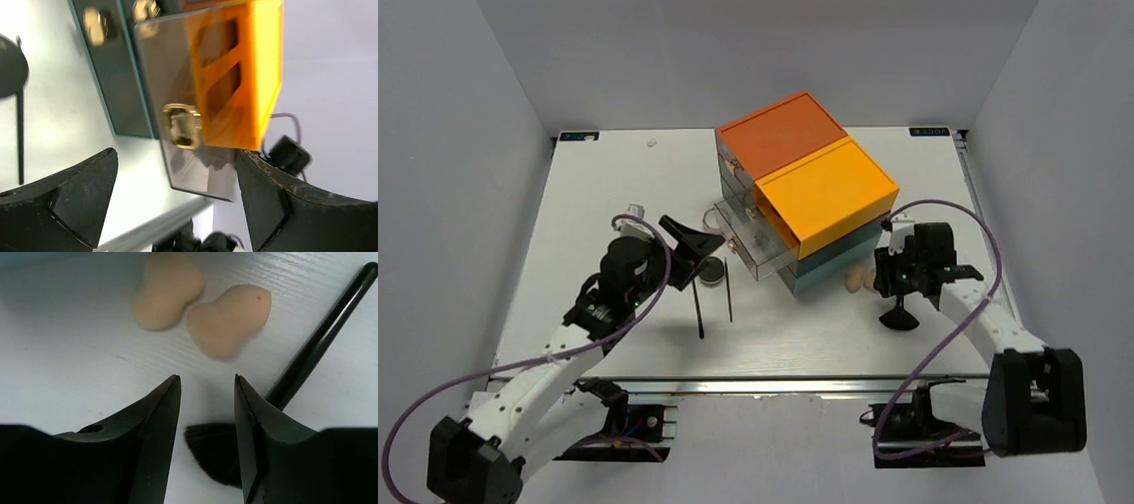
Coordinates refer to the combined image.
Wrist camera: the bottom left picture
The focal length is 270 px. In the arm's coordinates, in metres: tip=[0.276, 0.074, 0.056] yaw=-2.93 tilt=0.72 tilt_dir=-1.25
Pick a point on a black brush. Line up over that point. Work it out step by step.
Black brush: at (320, 338)
Going straight down, the gripper lands at: (215, 364)
Offset right in the picture ≈ 0.071 m
Offset up in the picture ≈ 0.022 m
Picture right, in the arm's axes = (cos(yaw), sin(yaw)) = (cos(-2.93), sin(-2.93)) = (-0.978, -0.210)
Picture up, in the arm's axes = (-sin(yaw), cos(yaw)) = (0.210, -0.978)
Move = offset right × picture right + offset up × picture up = 0.071 × (-0.978, -0.210) + 0.022 × (0.210, -0.978) = (-0.065, -0.036) m
Goal = tip + move = (0.276, 0.074) + (-0.065, -0.036) = (0.211, 0.038) m
Length of the move = √((-0.065)² + (-0.036)²) = 0.074 m
Already lined up (within 0.02 m)? 0.074 ≥ 0.02, so no
